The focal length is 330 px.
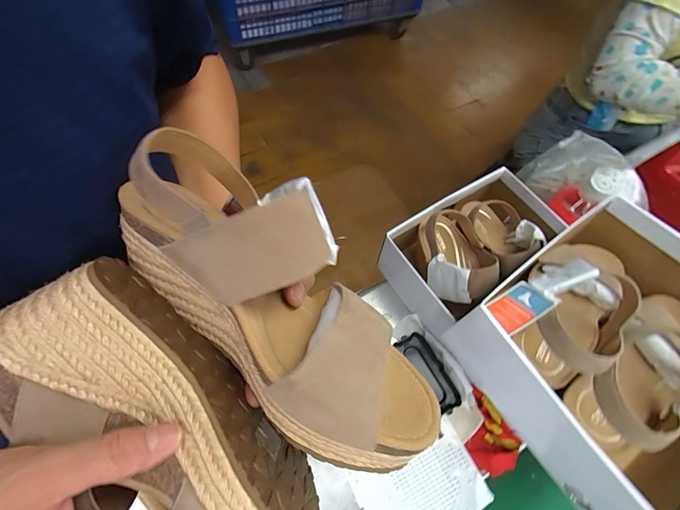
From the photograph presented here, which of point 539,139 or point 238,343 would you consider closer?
point 238,343

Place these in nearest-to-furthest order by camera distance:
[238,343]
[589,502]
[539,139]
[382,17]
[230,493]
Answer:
[230,493], [238,343], [589,502], [539,139], [382,17]

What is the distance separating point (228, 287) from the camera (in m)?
0.17

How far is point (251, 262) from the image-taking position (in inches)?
6.12

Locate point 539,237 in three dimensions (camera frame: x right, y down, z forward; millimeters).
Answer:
(267, -23, 436)

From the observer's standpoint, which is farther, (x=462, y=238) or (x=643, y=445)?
(x=462, y=238)

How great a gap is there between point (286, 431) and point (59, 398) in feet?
0.40

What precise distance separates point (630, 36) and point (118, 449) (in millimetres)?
921

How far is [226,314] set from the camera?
20.1cm

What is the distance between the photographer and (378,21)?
209.4 centimetres

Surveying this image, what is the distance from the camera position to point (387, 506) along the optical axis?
1.345 ft

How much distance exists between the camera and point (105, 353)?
180mm

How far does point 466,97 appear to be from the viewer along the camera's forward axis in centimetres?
191.8

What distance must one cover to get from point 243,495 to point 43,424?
0.363ft

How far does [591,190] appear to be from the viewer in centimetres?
44.5

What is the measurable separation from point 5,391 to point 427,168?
5.677 ft

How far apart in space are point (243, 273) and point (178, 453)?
103 millimetres

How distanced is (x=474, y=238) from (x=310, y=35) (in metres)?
2.06

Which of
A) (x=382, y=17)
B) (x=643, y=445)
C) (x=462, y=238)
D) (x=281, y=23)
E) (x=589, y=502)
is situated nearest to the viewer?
(x=643, y=445)

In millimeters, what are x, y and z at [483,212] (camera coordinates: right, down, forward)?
(223, -67, 509)

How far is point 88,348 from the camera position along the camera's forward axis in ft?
0.58

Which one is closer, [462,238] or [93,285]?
[93,285]

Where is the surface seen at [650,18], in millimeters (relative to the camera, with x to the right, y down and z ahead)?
(578, -440, 608)
